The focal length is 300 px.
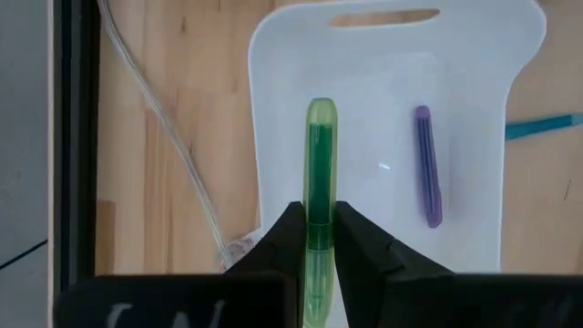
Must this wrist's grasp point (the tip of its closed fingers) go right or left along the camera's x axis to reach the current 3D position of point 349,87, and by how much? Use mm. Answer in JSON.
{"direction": "right", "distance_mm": 30}

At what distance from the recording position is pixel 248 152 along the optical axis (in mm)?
230

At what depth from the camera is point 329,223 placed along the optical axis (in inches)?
3.93

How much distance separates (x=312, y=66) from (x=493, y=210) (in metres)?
0.175

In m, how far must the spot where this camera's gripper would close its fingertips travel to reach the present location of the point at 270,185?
0.120

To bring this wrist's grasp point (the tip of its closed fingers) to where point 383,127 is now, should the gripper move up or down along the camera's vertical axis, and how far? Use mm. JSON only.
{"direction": "up", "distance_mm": 48}

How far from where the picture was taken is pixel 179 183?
0.236m

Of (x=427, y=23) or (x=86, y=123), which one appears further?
(x=86, y=123)

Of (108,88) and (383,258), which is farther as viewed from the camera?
(108,88)

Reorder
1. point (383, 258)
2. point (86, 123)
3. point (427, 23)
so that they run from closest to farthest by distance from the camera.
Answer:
1. point (383, 258)
2. point (427, 23)
3. point (86, 123)

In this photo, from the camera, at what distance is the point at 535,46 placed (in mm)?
206

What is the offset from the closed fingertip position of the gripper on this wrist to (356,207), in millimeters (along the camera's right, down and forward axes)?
(38, 12, 116)

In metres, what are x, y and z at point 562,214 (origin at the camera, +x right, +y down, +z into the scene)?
(0.204, 0.036, 0.221)

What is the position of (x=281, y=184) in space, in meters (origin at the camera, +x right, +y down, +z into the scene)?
(-0.009, 0.013, 0.225)

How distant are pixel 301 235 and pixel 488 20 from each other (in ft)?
0.724

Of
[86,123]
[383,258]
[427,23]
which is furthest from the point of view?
[86,123]

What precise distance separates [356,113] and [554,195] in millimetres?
162

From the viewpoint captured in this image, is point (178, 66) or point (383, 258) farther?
point (178, 66)

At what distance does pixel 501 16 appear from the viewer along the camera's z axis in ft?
0.669

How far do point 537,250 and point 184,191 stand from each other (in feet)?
0.922

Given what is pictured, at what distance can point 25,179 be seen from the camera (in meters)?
0.234

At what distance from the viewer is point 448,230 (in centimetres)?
22.7

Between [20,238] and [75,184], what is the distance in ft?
0.231

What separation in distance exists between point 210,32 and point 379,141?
149 mm

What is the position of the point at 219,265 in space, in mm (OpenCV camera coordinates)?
(-61, 81, 241)

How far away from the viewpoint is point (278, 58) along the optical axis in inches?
8.38

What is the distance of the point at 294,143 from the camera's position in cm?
22.0
